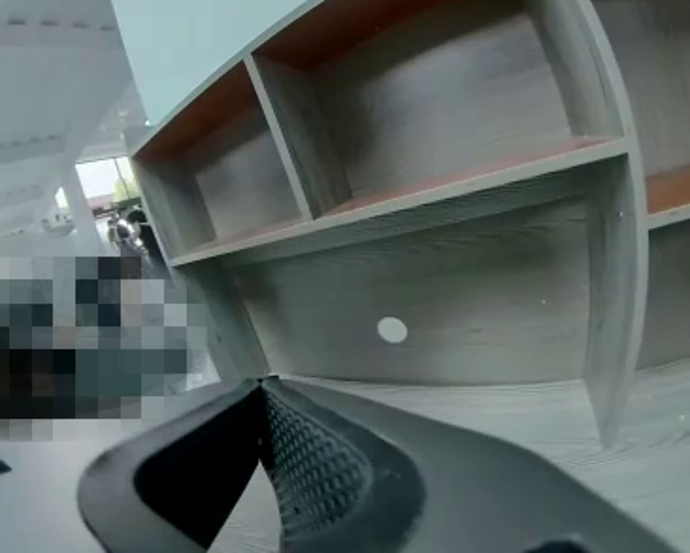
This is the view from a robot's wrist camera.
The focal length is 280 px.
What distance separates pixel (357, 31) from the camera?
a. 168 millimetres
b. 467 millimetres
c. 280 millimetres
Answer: c
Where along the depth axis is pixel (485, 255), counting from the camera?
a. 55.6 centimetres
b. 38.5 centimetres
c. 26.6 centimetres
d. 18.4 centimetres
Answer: b
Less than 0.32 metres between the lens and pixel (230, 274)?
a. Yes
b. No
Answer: b
